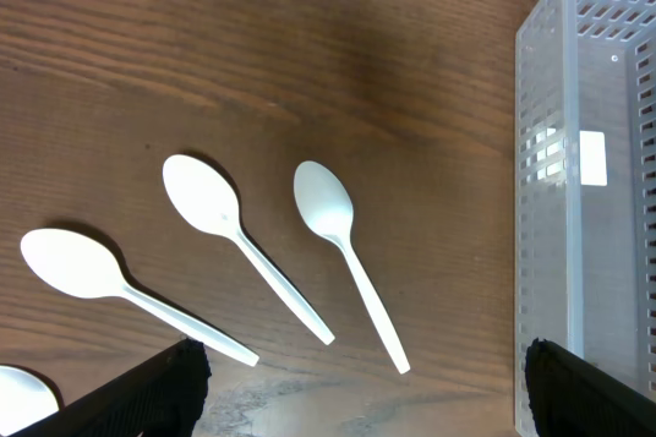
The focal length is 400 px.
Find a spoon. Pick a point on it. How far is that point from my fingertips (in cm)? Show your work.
Where the fingertips would meet: pixel (358, 361), depth ≈ 9.5 cm
Spoon: pixel (70, 261), depth ≈ 26.2 cm
Forward = object depth − fingertip depth = 26.2 − 9.5 = 16.7 cm
Right of the fingertips ≈ -19.4 cm
Down from the fingertips ≈ -0.7 cm
Total distance = √(forward² + right² + down²) = √(16.7² + (-19.4)² + (-0.7)²) = 25.6 cm
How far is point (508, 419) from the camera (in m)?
0.29
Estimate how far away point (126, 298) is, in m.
0.27
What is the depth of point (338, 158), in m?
0.30
